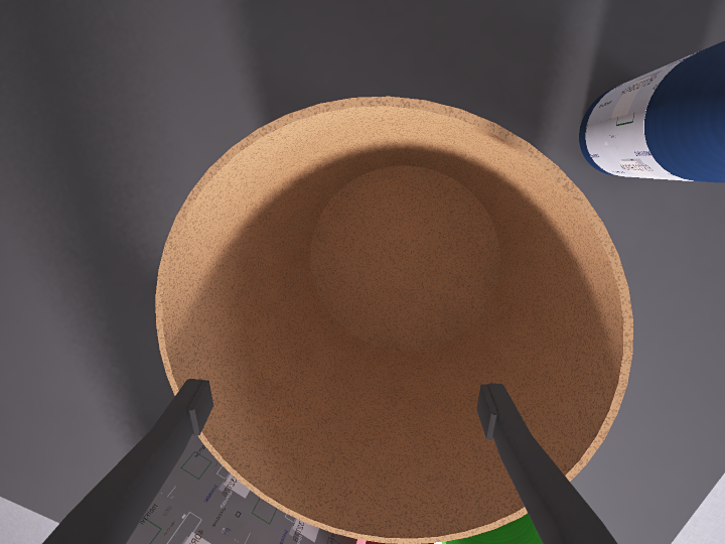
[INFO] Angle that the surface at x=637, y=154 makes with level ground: 90°
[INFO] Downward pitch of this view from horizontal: 72°
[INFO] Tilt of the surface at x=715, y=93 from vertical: 30°
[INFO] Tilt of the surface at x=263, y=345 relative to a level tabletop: 84°
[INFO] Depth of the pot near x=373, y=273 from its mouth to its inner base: 175 mm
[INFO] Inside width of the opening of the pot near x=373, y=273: 210 mm
